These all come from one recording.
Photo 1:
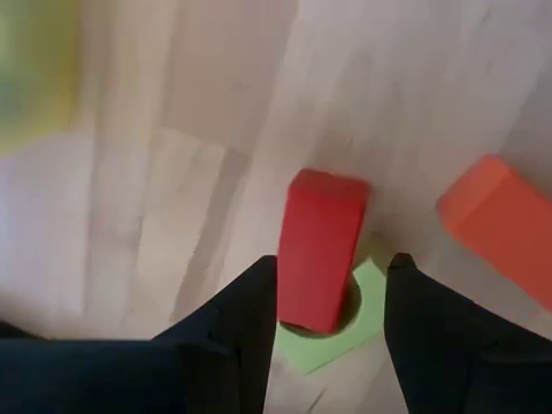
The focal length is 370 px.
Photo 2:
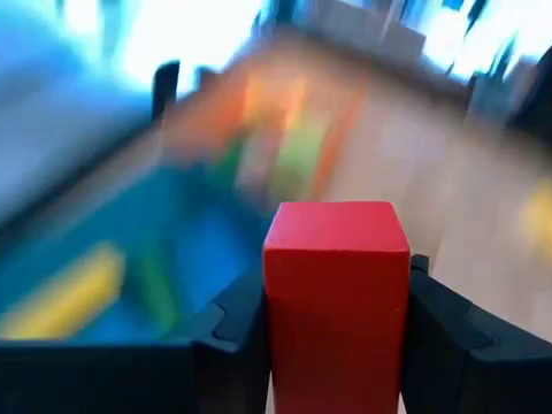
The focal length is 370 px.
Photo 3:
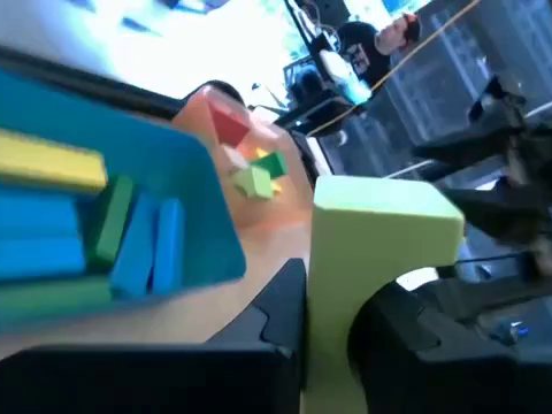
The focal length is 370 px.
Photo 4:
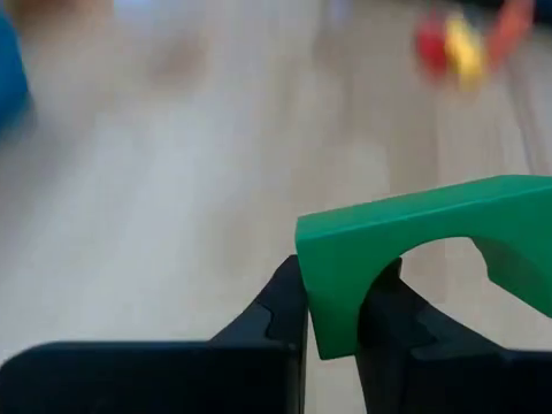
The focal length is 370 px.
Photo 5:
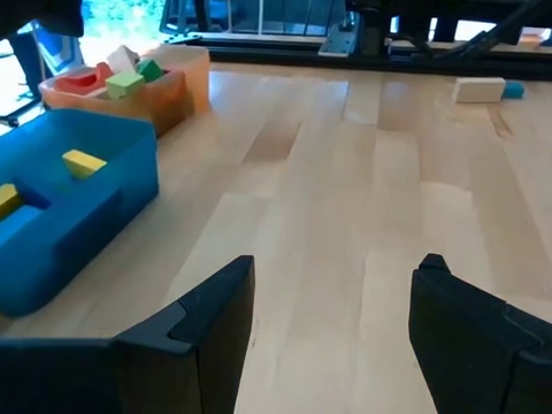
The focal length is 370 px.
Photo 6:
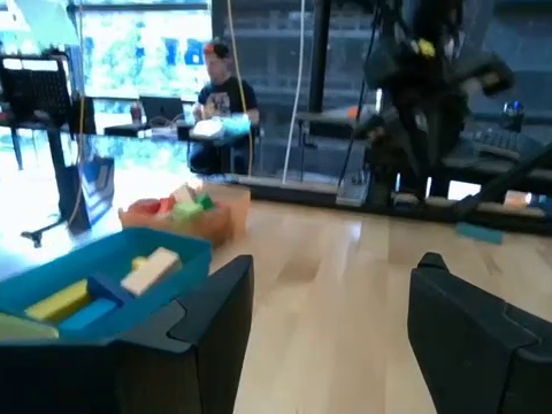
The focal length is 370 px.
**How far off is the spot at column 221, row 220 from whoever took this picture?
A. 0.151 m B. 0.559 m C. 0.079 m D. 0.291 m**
B. 0.559 m

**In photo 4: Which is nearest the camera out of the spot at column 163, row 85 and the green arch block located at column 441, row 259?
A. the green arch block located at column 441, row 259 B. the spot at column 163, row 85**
A. the green arch block located at column 441, row 259

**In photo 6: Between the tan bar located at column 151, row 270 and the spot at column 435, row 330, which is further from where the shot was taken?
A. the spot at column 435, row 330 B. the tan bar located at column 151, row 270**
B. the tan bar located at column 151, row 270

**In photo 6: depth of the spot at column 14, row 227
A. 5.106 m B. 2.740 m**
B. 2.740 m

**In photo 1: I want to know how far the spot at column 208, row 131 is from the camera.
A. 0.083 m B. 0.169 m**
B. 0.169 m

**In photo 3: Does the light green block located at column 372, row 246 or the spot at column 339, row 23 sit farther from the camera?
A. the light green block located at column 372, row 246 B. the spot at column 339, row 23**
B. the spot at column 339, row 23

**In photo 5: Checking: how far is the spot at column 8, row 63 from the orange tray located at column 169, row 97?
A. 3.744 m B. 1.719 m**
A. 3.744 m

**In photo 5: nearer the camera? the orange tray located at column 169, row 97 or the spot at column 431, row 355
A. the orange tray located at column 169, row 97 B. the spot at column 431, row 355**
B. the spot at column 431, row 355

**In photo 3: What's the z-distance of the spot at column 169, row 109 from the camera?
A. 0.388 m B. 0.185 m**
A. 0.388 m

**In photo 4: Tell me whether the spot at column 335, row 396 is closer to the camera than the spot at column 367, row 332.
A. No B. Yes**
A. No

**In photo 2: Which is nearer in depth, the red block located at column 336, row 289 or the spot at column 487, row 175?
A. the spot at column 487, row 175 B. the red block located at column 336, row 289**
B. the red block located at column 336, row 289

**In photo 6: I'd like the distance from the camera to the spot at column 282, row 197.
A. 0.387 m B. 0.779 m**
B. 0.779 m

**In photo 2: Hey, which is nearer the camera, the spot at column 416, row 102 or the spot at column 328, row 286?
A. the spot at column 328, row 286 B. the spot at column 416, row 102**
A. the spot at column 328, row 286

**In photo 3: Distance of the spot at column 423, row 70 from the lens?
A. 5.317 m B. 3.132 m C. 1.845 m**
B. 3.132 m

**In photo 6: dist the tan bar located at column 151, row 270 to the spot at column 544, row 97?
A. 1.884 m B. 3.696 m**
B. 3.696 m

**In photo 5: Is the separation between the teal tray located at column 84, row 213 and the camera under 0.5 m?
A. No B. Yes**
B. Yes

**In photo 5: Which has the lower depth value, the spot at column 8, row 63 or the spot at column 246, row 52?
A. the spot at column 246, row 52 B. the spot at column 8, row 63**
A. the spot at column 246, row 52

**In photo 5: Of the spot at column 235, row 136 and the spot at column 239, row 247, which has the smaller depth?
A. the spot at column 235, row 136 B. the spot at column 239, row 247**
B. the spot at column 239, row 247

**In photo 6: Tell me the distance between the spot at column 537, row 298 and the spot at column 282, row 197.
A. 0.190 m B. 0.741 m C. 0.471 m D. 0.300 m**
C. 0.471 m

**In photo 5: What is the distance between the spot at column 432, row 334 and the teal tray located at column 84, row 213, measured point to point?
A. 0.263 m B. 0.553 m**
A. 0.263 m

